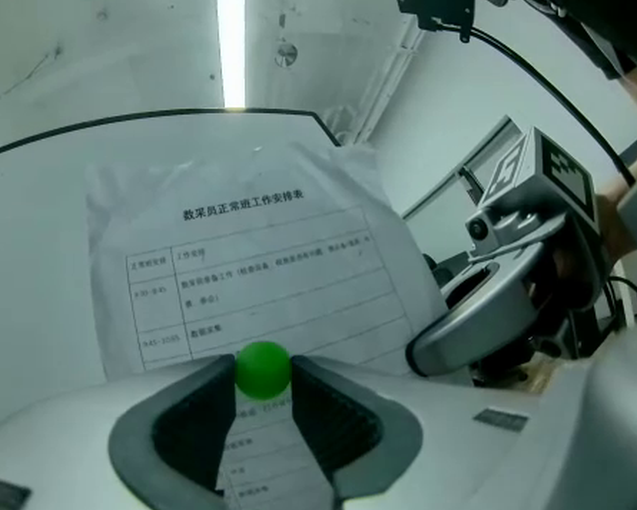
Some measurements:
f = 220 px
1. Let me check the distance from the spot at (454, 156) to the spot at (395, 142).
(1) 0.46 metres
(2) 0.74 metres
(2)
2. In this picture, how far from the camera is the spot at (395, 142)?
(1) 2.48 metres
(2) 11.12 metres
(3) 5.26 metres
(1)
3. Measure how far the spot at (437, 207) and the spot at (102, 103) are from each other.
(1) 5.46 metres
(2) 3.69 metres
(2)
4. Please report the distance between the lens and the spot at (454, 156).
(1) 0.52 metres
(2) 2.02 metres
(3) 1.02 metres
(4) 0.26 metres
(2)
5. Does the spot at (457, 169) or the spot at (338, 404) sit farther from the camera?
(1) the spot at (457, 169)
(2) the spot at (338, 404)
(1)
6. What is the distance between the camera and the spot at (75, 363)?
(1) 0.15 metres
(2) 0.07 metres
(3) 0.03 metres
(1)
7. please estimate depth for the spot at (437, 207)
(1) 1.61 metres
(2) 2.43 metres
(2)
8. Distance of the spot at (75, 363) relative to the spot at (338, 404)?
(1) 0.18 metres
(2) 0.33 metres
(2)
